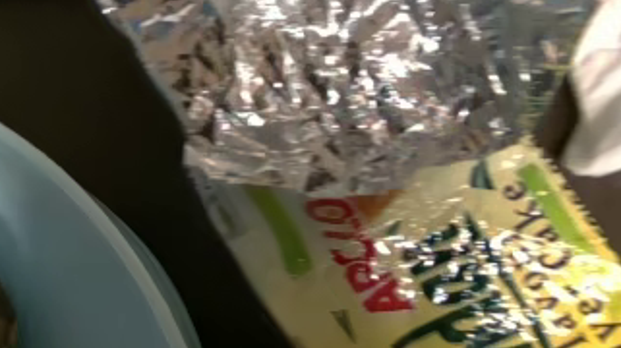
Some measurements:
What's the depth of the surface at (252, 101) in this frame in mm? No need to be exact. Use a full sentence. The z-distance from the camera to the surface at (252, 101) is 96 mm.
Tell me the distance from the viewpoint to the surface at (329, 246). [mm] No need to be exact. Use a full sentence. The distance from the camera to the surface at (329, 246) is 111 mm.
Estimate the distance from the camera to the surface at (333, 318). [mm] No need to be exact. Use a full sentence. The camera's distance to the surface at (333, 318) comes out to 111 mm.
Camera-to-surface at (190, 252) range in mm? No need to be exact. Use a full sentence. Looking through the camera, the surface at (190, 252) is about 122 mm away.
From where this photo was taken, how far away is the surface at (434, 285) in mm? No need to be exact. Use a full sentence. The z-distance from the camera to the surface at (434, 285) is 111 mm.
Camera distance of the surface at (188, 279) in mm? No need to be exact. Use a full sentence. The camera is separated from the surface at (188, 279) by 122 mm.
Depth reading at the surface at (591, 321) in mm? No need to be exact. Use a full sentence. Looking through the camera, the surface at (591, 321) is about 111 mm away.
